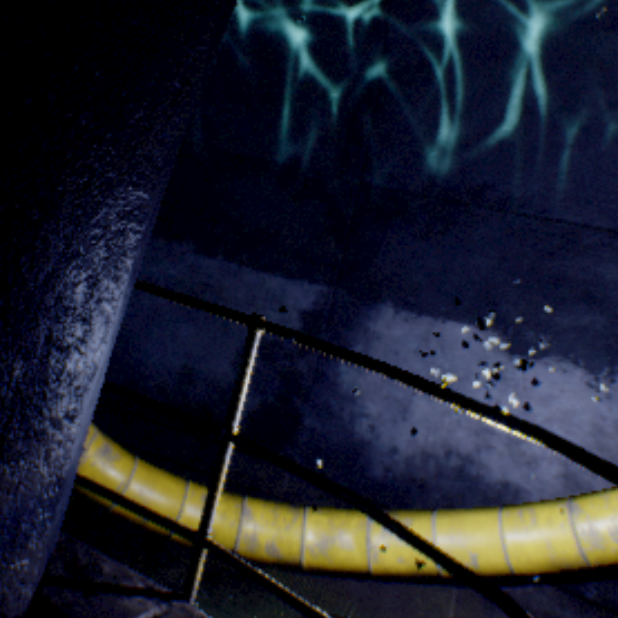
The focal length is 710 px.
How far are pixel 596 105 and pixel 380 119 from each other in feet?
5.47

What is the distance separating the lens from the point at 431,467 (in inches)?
234

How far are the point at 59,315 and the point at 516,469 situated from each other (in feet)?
17.1

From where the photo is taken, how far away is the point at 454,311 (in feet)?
19.2

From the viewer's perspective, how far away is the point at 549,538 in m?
4.97

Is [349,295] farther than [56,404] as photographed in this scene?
Yes

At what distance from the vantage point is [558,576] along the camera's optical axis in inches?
216

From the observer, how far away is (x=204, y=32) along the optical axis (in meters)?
1.01

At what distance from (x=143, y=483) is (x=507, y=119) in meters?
3.77

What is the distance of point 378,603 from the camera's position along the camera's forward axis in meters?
5.48

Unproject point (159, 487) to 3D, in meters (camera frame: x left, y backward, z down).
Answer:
(1.09, -5.34, 1.24)

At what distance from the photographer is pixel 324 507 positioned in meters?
5.62

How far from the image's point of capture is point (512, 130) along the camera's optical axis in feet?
17.5

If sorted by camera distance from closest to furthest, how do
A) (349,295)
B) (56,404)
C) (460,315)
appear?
(56,404) → (460,315) → (349,295)

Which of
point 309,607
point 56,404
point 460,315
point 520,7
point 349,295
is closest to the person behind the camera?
point 56,404

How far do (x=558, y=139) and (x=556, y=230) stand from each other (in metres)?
0.69

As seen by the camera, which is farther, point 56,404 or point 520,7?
point 520,7

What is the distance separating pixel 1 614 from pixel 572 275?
197 inches

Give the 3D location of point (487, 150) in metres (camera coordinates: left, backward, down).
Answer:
(-1.38, -5.50, -1.25)

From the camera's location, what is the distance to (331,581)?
5620mm

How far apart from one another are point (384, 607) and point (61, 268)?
5095 mm

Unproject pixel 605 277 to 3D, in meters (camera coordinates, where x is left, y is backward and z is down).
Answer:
(-2.13, -5.29, -0.26)

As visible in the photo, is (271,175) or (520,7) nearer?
(520,7)
